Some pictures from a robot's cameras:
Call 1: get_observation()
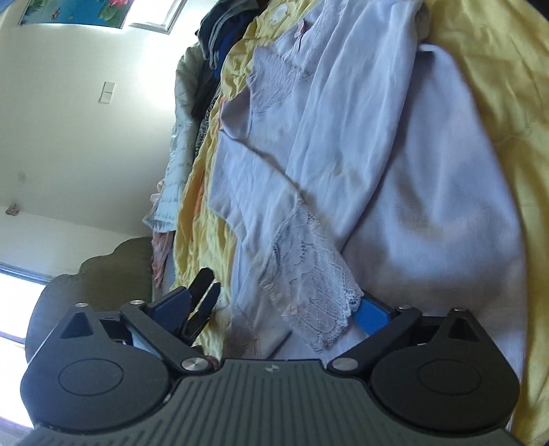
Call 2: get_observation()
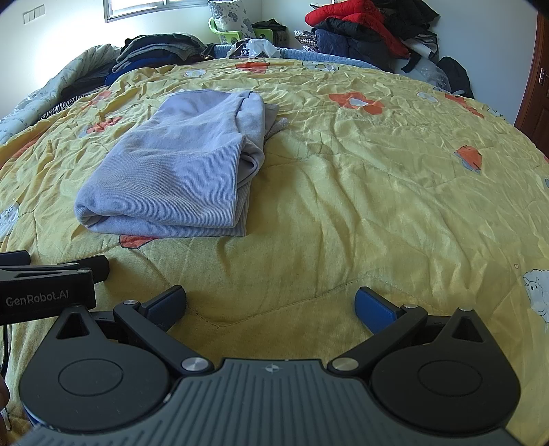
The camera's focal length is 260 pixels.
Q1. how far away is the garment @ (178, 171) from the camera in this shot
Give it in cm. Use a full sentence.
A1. By my estimate, the garment @ (178, 171) is 17.8 cm from the camera.

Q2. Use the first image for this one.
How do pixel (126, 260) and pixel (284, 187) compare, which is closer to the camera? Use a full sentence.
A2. Comparing pixel (126, 260) and pixel (284, 187), the smaller distance from the camera belongs to pixel (284, 187).

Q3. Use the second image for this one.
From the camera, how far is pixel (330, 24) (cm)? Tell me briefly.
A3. Pixel (330, 24) has a depth from the camera of 115.8 cm.

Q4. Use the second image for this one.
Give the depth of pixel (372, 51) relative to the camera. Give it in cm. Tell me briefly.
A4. Measured from the camera, pixel (372, 51) is 112.2 cm away.

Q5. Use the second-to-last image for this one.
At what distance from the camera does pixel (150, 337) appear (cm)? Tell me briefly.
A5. The depth of pixel (150, 337) is 6.5 cm.

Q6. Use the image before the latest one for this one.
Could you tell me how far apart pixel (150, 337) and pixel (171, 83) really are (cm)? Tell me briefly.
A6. The straight-line distance between pixel (150, 337) and pixel (171, 83) is 205.7 cm.

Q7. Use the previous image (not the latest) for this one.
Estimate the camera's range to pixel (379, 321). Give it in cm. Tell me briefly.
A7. The photo places pixel (379, 321) at a depth of 9.3 cm.

